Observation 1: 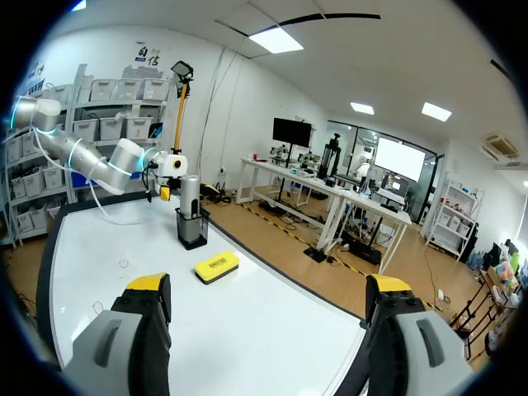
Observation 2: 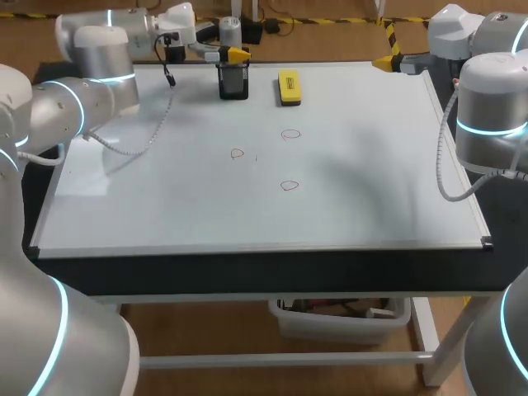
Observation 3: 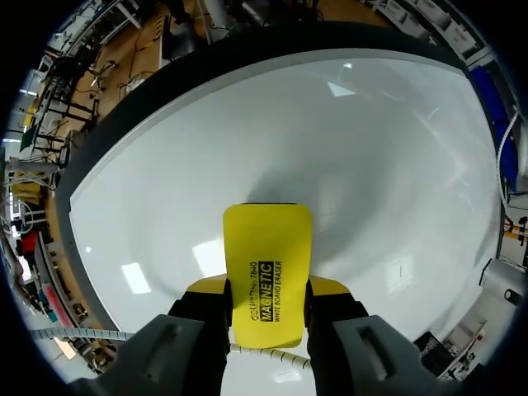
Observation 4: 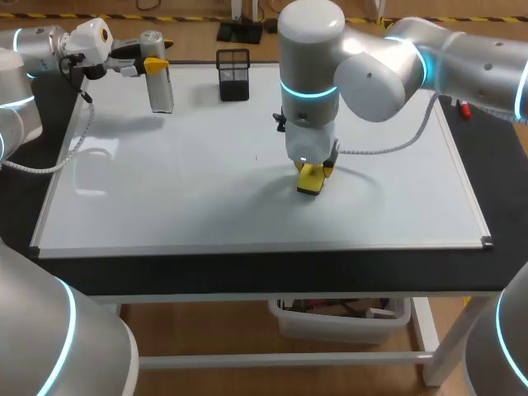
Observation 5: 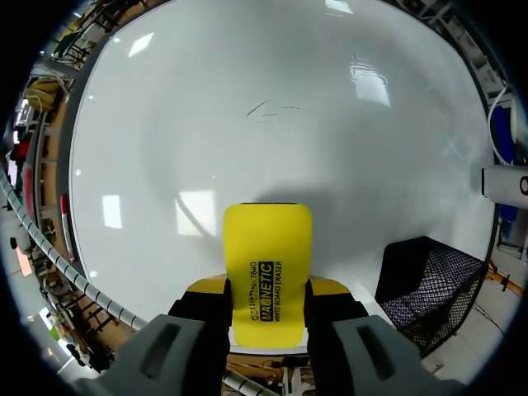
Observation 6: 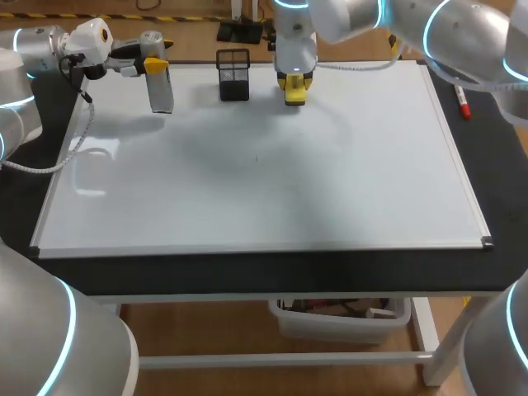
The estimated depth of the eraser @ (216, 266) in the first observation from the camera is 0.368 m.
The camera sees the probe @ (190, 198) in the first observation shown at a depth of 0.393 m.
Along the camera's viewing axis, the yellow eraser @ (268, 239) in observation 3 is 0.085 m out.
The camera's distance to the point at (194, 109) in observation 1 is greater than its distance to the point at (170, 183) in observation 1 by 1.732 m.
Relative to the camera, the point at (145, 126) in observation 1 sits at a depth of 1.283 m.
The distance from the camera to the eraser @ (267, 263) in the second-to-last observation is 0.086 m.
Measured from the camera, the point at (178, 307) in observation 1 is 0.257 m away.
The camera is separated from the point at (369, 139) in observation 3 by 0.126 m.
